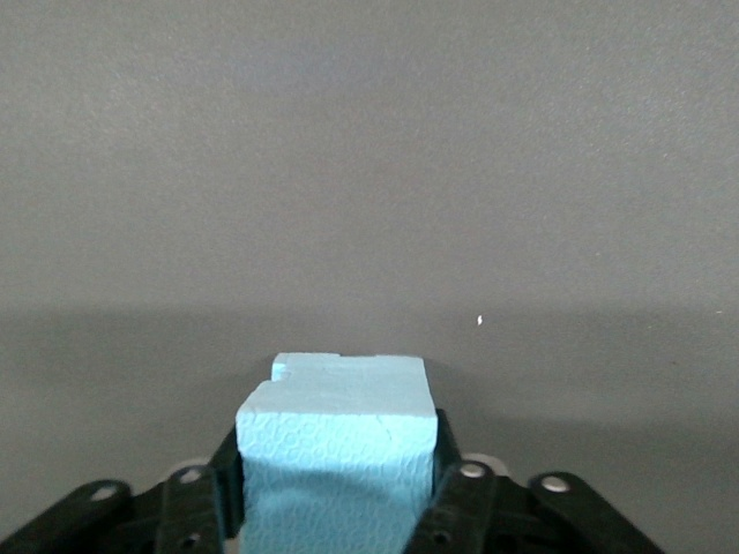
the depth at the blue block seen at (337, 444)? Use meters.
The camera is 0.125 meters from the blue block seen at (337, 444).
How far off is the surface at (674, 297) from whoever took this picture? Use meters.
Estimated at 0.172 meters.
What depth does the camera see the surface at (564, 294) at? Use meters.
About 0.174 meters from the camera.
